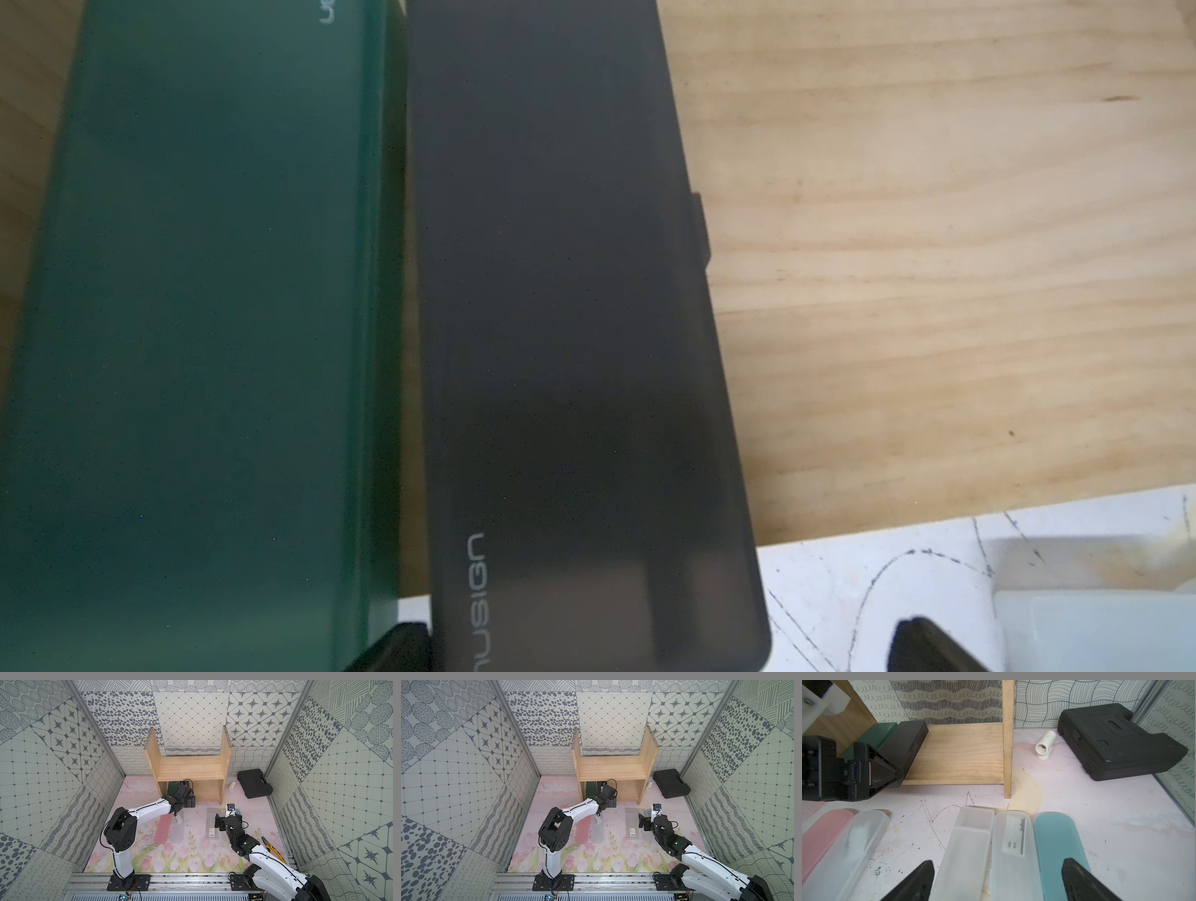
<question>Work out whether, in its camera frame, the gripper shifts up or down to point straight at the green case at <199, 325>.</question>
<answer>up</answer>
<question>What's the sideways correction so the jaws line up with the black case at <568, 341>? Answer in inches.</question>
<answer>left 0.8</answer>
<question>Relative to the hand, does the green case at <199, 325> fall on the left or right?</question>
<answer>left</answer>
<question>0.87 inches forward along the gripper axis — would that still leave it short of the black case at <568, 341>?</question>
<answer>Yep.</answer>
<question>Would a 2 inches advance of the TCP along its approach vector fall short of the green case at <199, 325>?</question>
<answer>Nope.</answer>
